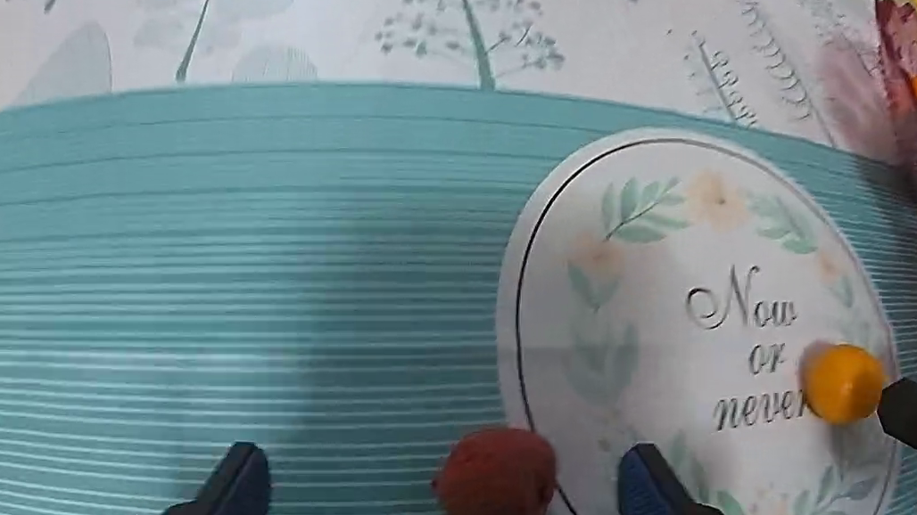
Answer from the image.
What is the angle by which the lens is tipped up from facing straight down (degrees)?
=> 29
